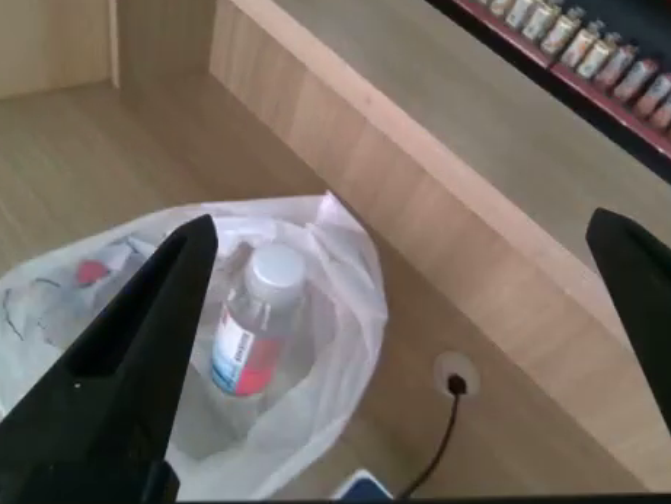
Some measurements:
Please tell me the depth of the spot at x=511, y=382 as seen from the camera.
It's about 52.2 centimeters away.
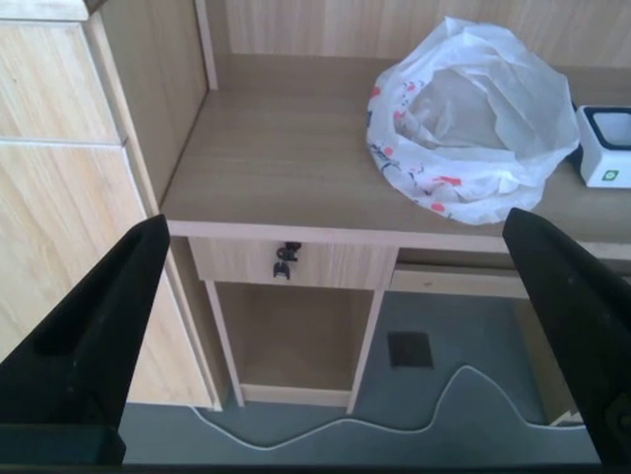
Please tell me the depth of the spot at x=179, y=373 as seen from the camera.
It's about 85.3 centimeters away.
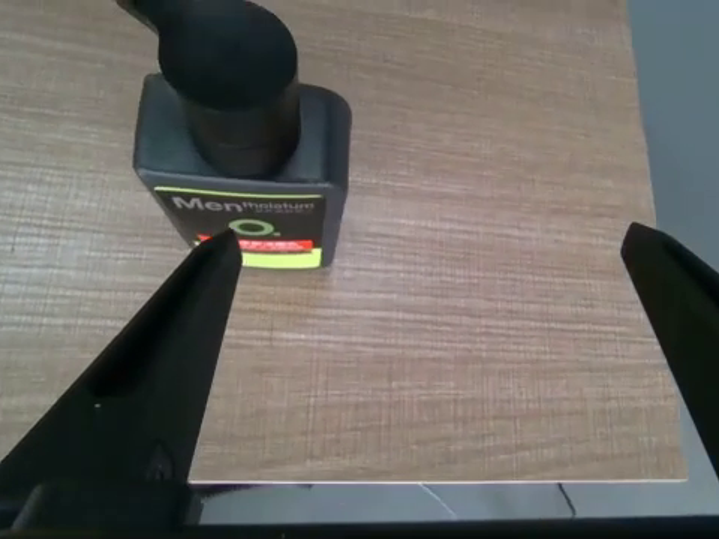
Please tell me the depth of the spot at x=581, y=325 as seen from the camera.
It's about 25.3 centimeters away.
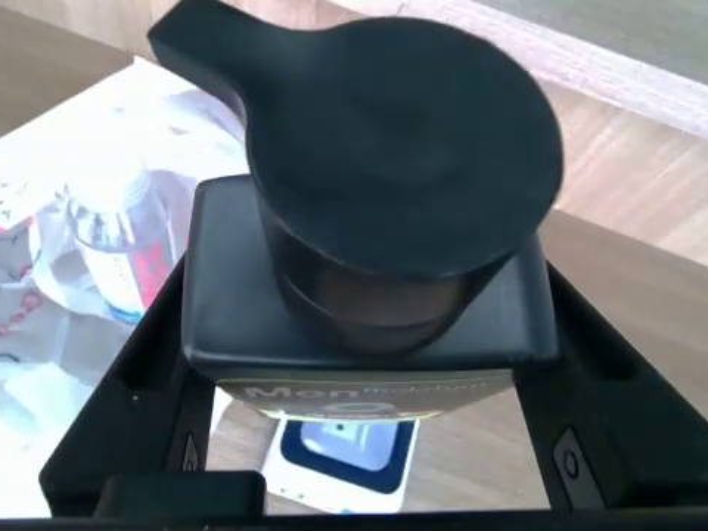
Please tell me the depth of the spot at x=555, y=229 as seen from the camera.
It's about 50.4 centimeters away.
